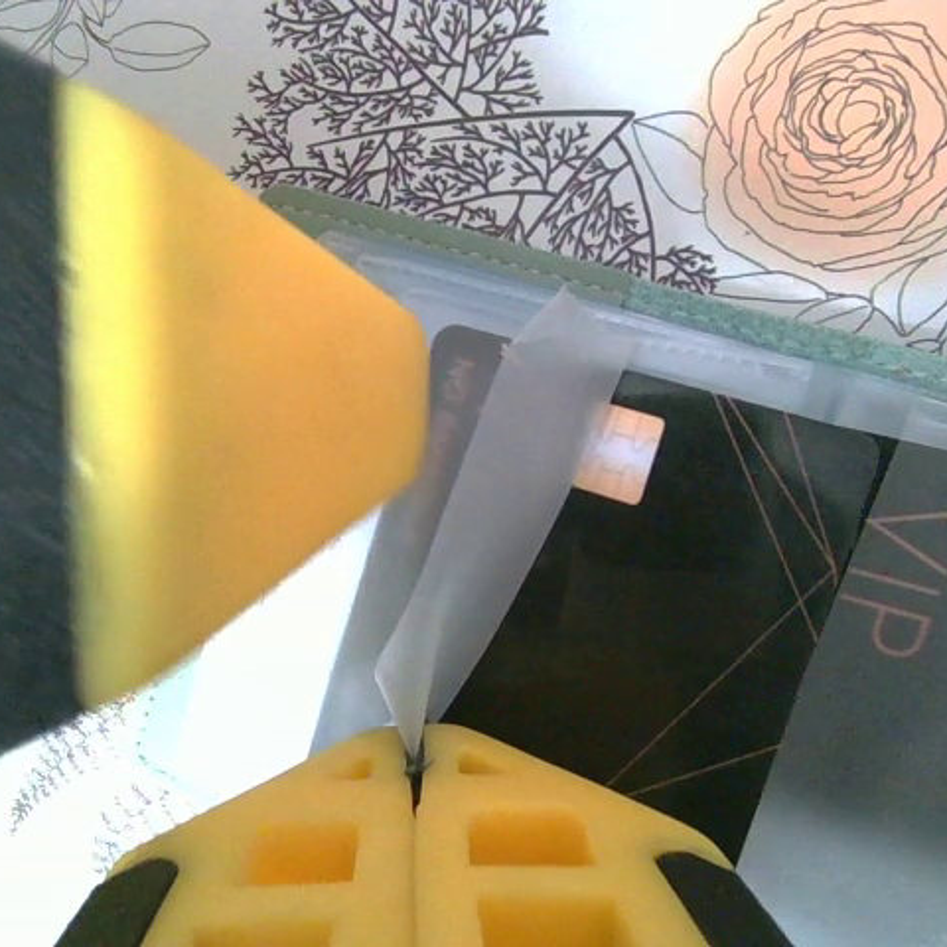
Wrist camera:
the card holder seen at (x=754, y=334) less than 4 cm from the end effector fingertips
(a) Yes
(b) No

b

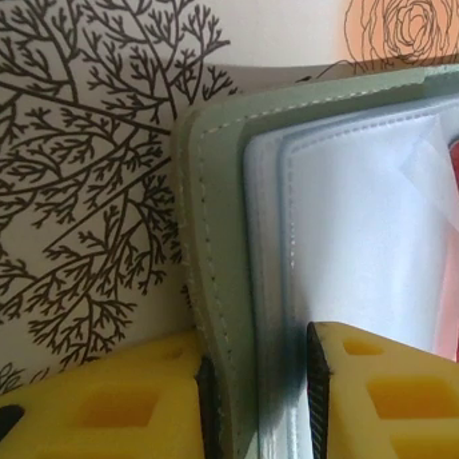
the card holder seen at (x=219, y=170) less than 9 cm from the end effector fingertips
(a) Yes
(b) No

a

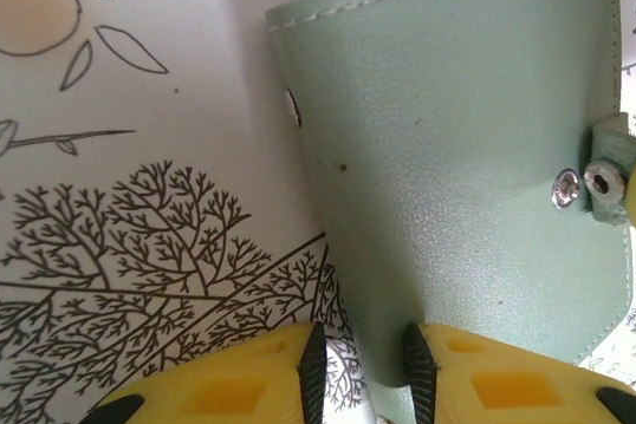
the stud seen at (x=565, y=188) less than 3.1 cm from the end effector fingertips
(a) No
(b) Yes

a

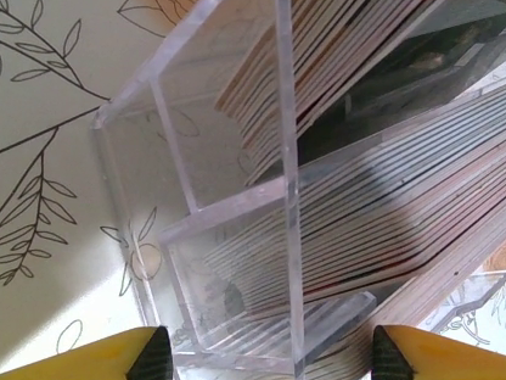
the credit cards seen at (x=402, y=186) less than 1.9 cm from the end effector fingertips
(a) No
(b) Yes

a

